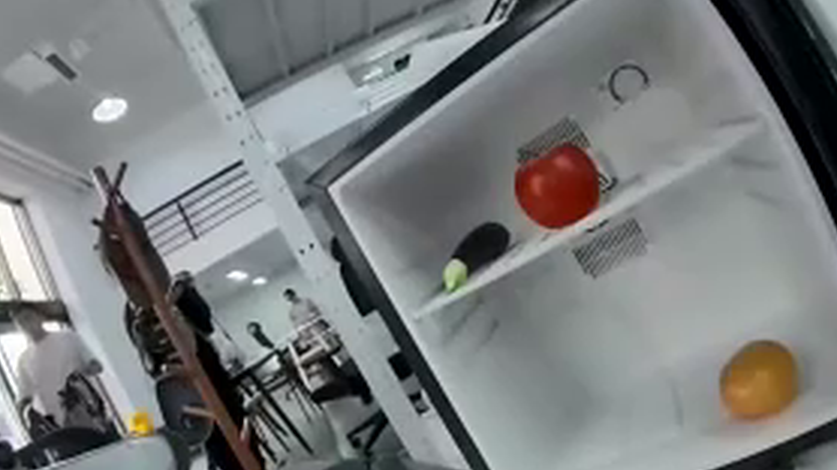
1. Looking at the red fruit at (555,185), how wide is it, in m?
about 0.073 meters
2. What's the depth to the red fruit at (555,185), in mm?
about 387 millimeters
